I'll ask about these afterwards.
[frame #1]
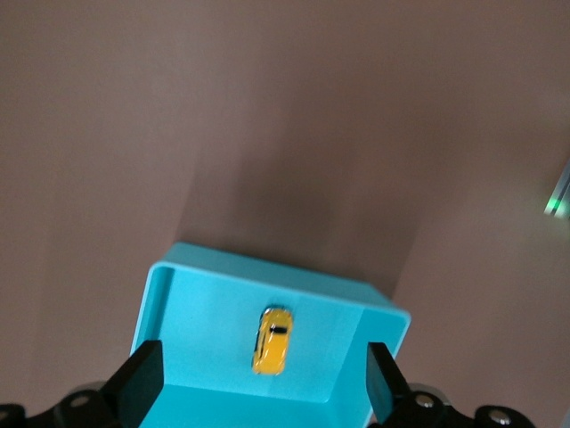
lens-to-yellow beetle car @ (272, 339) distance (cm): 47.2
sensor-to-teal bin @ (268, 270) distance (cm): 43.2
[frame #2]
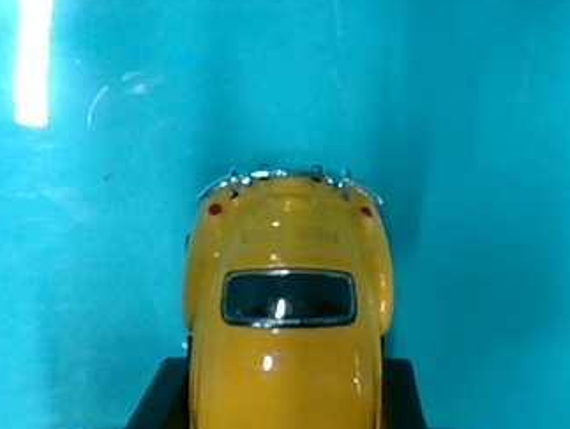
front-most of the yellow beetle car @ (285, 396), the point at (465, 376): yellow beetle car @ (285, 396)
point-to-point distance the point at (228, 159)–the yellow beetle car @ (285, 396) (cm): 5.9
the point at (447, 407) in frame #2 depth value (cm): 19.6
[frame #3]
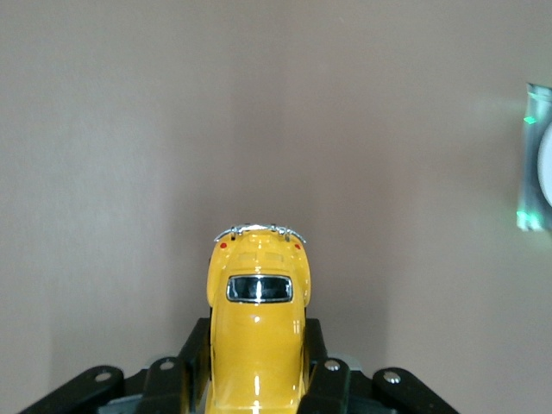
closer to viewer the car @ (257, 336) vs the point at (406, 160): car @ (257, 336)
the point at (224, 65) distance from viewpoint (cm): 29.7
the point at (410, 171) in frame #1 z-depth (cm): 47.5
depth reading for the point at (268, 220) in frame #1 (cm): 45.8
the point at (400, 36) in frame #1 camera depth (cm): 42.4
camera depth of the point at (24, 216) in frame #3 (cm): 25.5
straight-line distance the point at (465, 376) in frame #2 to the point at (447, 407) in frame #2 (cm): 1.0
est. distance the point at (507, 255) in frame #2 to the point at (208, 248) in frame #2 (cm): 8.3
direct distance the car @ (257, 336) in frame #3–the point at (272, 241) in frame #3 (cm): 4.2
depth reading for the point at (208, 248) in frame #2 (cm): 15.8
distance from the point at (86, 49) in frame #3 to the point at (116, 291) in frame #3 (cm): 19.7
